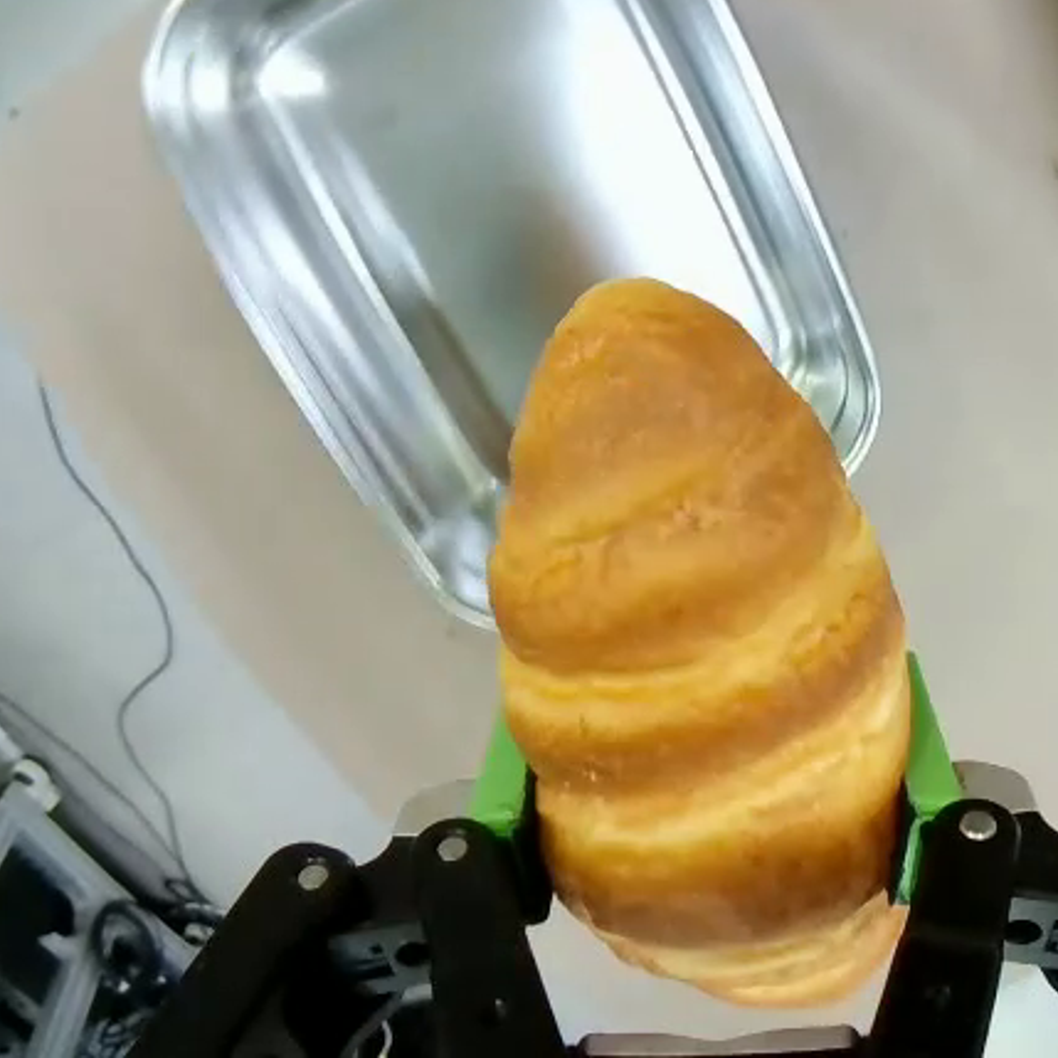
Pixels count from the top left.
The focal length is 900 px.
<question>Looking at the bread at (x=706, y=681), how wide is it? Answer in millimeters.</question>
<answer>about 52 millimeters</answer>
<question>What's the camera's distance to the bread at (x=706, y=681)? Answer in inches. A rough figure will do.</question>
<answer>about 4 inches</answer>
